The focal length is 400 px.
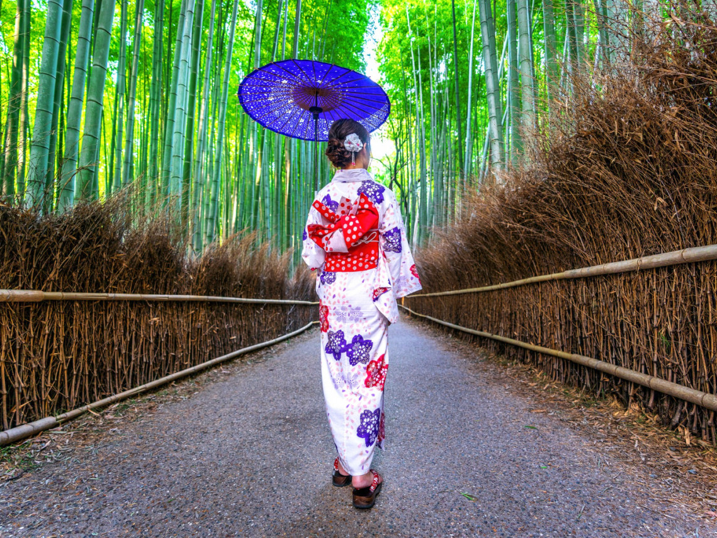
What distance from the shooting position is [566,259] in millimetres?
2416

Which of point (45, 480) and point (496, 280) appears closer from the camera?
point (45, 480)

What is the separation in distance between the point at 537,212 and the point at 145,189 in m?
2.47

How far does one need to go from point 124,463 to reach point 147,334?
106cm

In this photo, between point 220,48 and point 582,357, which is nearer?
point 582,357

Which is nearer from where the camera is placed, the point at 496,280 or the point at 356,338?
the point at 356,338

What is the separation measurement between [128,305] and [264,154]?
16.3 ft

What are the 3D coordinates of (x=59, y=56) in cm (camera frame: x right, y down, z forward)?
(-219, -156, 290)

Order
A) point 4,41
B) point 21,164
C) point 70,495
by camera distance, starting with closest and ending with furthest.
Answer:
point 70,495, point 21,164, point 4,41

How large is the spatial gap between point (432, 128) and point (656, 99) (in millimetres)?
7688

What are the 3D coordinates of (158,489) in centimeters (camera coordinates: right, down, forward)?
(-70, 76, 138)

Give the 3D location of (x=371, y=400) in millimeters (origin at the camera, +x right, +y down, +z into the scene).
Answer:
(44, 462, 1398)

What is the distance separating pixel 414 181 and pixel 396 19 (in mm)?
4340

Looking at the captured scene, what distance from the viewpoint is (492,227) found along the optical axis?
3.16m

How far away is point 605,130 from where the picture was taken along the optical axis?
1.77 metres

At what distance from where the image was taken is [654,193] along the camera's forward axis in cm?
166

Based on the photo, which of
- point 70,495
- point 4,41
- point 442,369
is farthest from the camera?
point 4,41

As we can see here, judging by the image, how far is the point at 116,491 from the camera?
136 centimetres

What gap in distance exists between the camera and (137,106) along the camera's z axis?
8449 millimetres

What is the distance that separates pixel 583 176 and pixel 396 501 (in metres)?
1.72

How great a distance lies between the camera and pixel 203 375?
3066mm

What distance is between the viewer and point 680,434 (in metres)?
1.59

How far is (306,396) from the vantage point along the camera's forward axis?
256cm
